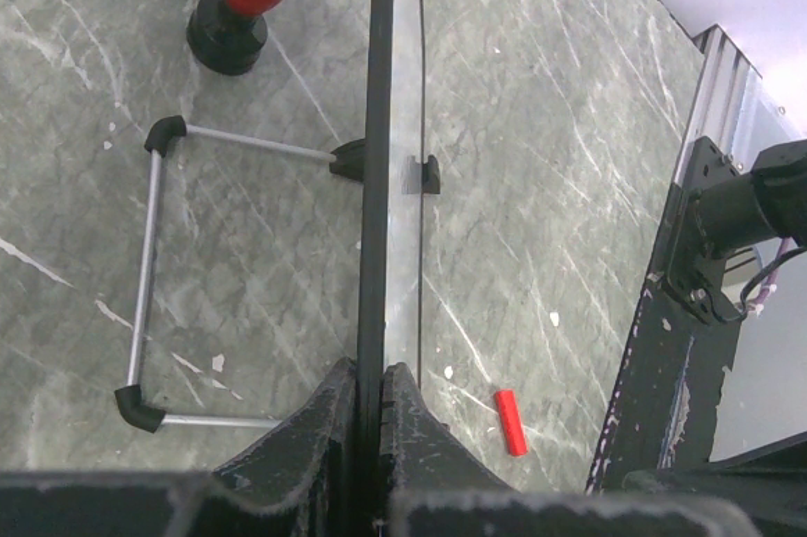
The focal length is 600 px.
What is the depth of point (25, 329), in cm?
25.7
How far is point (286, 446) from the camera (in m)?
0.091
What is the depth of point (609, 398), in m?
0.443
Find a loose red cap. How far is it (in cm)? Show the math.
Pixel: (510, 422)
Endpoints: (501, 388), (519, 457)
Size in pixels = √((519 - 501)² + (457 - 388)²) = 71 px
Actual size ≈ 4.4 cm
Distance = focal length · actual size / size in pixels = 600 · 4.4 / 71 = 37.2 cm
